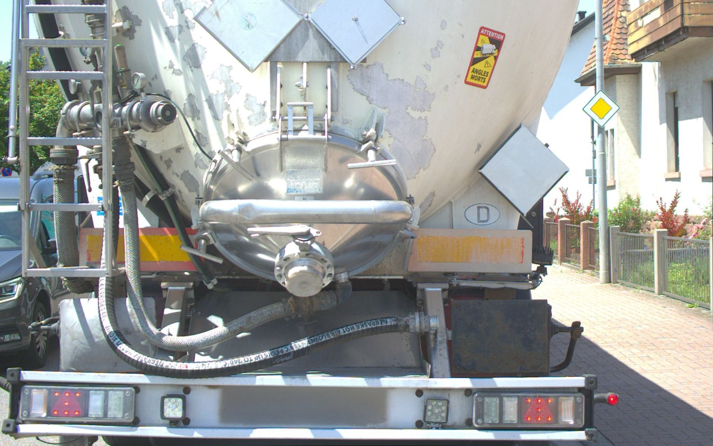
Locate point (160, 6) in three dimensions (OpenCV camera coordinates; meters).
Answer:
(-0.79, -0.85, 5.18)

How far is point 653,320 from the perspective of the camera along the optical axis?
45.9 feet

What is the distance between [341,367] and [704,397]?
4.89 metres

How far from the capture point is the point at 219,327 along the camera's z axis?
5.63 meters

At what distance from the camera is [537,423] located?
15.8 ft

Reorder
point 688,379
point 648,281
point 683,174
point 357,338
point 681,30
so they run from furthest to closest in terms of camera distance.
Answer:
point 683,174 → point 681,30 → point 648,281 → point 688,379 → point 357,338

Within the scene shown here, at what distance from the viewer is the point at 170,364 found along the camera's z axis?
17.4 feet

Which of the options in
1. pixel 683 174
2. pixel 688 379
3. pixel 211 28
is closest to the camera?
pixel 211 28

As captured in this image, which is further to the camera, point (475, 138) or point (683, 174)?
point (683, 174)

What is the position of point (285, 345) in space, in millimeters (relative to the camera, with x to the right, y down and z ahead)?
(-305, 554, 5599)

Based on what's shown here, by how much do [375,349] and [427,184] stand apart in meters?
0.83

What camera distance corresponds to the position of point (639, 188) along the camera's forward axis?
98.5 feet

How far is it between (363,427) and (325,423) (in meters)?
0.16

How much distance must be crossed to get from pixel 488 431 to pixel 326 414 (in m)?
0.65

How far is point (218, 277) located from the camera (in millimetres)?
5679

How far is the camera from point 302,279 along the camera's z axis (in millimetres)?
4974

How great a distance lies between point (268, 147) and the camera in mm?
5064

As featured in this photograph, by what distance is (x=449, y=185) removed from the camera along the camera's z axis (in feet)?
18.1

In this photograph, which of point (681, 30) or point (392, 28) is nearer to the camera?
point (392, 28)

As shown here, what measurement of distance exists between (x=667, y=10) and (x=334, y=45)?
846 inches

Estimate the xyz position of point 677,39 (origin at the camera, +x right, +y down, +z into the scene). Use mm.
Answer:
(6303, -3452, 24773)

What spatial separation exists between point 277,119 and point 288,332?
1004mm

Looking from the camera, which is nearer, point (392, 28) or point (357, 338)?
point (392, 28)
